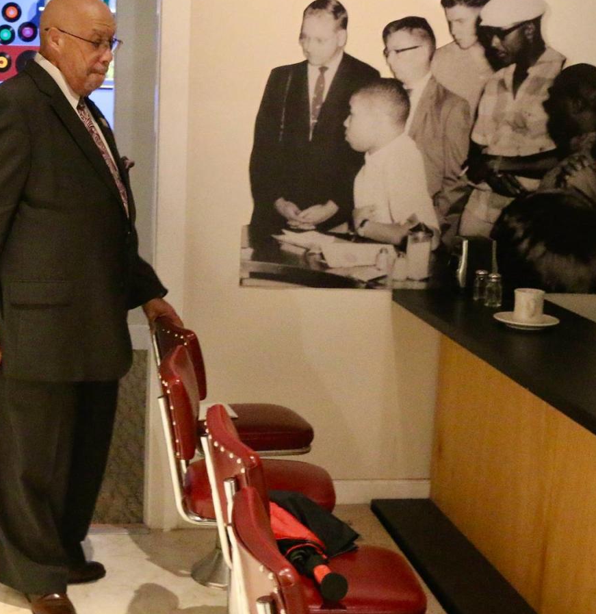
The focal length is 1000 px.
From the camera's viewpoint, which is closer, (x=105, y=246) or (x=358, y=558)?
(x=358, y=558)

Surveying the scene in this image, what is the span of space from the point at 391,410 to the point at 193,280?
32.9 inches

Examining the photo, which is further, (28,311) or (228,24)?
(228,24)

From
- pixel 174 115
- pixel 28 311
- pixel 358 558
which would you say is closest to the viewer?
pixel 358 558

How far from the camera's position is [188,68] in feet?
10.4

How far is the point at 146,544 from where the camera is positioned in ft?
10.7

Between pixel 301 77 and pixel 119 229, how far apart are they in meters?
0.92

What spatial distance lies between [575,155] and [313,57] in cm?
96

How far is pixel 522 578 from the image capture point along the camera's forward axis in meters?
2.87

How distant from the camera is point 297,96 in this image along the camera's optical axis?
10.7 ft

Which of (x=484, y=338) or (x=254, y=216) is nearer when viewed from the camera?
(x=484, y=338)

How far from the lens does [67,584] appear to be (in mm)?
2902

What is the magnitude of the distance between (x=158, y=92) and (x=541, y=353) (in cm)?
146

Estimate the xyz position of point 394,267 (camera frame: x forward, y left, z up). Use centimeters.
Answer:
(341, -33, 14)

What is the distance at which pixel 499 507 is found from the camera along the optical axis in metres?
3.02

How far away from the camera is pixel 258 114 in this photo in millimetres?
3254

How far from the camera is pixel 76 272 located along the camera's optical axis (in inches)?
101

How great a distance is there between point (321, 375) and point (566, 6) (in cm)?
148

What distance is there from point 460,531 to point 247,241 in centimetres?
120

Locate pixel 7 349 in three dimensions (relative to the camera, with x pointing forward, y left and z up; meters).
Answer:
(2.57, 0.75, -0.11)

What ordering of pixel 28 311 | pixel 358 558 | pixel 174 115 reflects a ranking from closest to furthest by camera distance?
pixel 358 558 < pixel 28 311 < pixel 174 115

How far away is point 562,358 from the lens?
99.3 inches

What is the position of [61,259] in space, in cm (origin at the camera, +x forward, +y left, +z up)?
(255, 60, 12)
